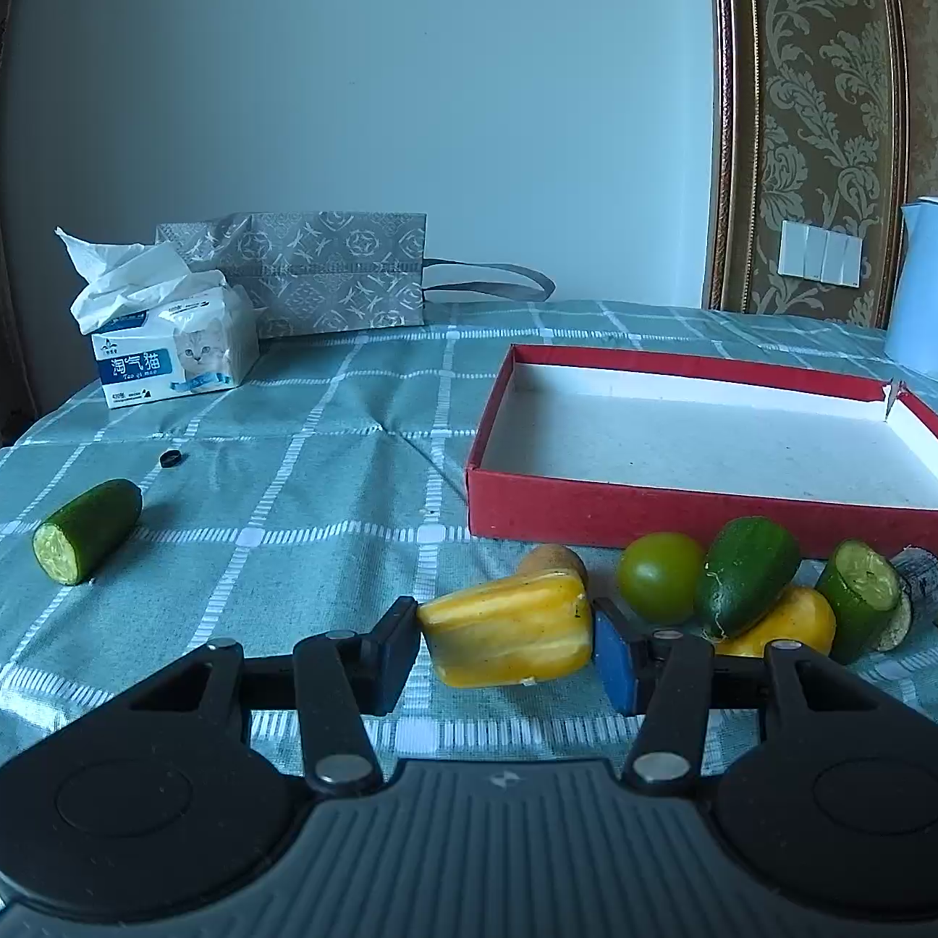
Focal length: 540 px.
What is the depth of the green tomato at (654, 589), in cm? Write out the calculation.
True span ≈ 3.2 cm
Endpoints: (648, 620), (667, 533)
Span in pixels = √((667 - 648)² + (620 - 533)²) = 89 px
Depth = focal length × true span / span in pixels = 540 × 3.2 / 89 = 19.4 cm
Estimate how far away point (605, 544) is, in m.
0.231
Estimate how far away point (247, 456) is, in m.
0.303
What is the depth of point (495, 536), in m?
0.236
